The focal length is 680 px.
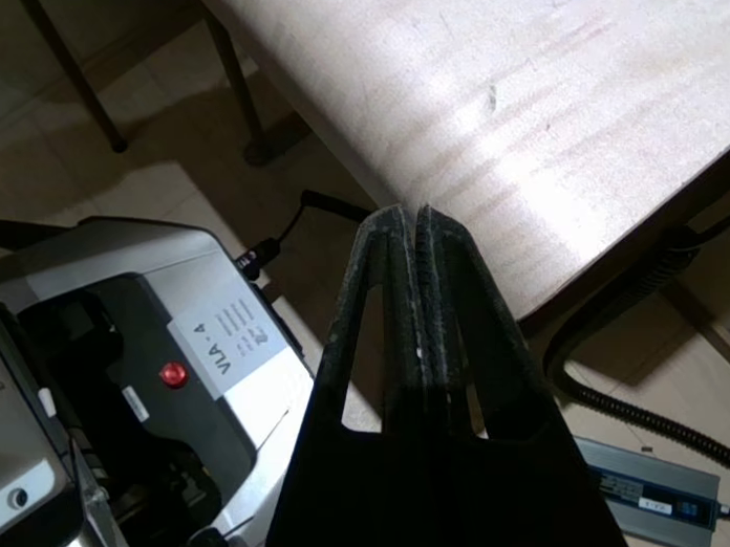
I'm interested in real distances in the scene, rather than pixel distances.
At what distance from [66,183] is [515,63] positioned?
0.984 m

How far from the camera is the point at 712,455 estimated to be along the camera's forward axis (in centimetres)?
94.6

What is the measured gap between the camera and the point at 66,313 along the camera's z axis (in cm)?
78.7

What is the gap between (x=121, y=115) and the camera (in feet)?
3.617

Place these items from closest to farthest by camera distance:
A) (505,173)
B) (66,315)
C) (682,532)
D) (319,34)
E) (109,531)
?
(505,173) < (319,34) < (109,531) < (66,315) < (682,532)

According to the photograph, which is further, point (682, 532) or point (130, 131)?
point (130, 131)

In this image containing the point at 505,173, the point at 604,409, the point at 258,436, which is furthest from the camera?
the point at 604,409

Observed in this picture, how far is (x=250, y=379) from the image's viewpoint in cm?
73.5

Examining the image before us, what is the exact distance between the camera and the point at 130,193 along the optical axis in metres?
1.071

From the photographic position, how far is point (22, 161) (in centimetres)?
109.0

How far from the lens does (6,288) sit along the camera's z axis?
766 millimetres

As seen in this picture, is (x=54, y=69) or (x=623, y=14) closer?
(x=623, y=14)

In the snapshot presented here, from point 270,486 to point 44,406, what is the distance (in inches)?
13.02

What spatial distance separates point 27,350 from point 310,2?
398mm

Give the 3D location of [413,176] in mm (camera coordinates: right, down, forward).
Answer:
(19, -38, 263)

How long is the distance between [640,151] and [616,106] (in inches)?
0.78

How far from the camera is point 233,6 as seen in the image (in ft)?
0.979

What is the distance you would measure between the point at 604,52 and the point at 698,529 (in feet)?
2.751

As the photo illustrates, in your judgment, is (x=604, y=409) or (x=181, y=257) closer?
(x=181, y=257)

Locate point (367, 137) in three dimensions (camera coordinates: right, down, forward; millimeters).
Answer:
(1, -55, 270)

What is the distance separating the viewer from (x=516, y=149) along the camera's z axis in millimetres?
248

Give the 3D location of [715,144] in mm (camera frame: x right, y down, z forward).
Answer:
(129, -48, 246)

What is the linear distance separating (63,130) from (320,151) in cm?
43.0
